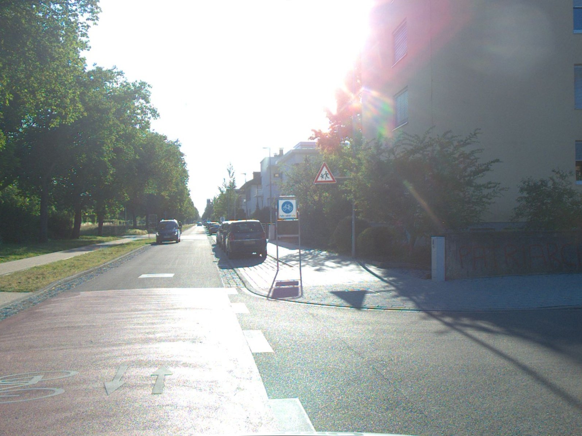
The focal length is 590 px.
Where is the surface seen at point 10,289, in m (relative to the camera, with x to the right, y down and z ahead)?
(-6.88, 1.67, 14.31)

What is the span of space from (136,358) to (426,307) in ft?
18.9

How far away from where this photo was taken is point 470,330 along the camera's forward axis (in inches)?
323

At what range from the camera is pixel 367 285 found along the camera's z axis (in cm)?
1360

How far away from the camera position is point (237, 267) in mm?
21105

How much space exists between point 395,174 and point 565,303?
1018 cm

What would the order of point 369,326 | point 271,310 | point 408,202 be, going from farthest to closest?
point 408,202
point 271,310
point 369,326

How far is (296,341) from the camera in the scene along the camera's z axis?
24.8 feet

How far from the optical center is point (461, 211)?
760 inches

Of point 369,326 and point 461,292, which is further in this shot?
point 461,292

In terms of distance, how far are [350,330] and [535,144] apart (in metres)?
16.8

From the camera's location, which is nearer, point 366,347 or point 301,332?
point 366,347

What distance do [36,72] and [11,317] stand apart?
10569 mm

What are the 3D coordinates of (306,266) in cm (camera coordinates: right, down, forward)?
(49, 152, 1927)

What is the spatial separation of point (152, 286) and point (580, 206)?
14.0 metres

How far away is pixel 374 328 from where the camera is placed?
851 cm

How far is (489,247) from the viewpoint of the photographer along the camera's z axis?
13747mm

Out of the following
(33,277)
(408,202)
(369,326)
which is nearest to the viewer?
(369,326)

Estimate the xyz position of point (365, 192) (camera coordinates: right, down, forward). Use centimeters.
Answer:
(242, -79, 1919)

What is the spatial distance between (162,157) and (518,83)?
37688 millimetres

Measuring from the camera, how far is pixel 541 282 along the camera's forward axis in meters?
12.5

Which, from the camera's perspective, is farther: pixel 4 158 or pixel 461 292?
pixel 4 158

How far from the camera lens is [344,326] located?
8.62 m
